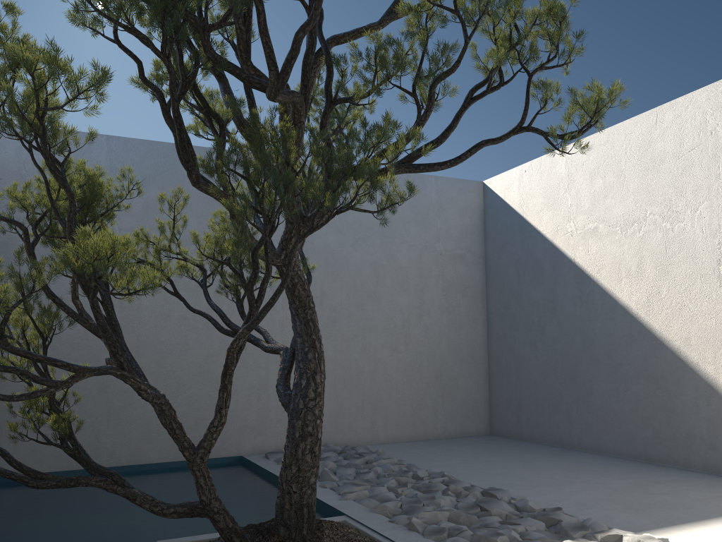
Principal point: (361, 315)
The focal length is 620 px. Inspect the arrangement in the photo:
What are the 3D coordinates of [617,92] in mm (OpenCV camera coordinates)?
(860, -752, 2093)

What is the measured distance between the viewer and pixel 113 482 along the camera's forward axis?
2531 mm

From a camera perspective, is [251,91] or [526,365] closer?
[251,91]

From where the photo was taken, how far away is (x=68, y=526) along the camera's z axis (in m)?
3.47

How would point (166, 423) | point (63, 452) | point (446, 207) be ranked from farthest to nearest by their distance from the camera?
point (446, 207) > point (63, 452) > point (166, 423)

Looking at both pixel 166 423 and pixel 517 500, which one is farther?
pixel 517 500

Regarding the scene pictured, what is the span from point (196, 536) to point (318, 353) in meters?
1.17

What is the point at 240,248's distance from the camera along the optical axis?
96.2 inches

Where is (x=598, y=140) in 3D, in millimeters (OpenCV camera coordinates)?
(2041, -1508, 5364)

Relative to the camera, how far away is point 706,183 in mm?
4452

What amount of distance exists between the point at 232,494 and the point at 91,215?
219 cm

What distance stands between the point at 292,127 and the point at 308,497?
151 centimetres

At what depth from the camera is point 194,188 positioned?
5.51 metres

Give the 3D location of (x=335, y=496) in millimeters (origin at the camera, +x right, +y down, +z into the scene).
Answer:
(-156, 1123, 3889)

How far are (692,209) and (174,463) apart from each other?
4.55m

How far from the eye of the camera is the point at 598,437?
533 centimetres

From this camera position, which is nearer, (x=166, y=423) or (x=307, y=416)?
(x=166, y=423)

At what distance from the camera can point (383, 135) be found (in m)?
1.96

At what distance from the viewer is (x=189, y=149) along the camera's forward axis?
2260 mm

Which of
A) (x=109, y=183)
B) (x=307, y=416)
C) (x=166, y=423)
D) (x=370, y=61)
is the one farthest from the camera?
(x=109, y=183)

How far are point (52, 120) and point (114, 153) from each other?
3.54m

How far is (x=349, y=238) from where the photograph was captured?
6.12 meters

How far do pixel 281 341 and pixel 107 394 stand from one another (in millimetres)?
1549
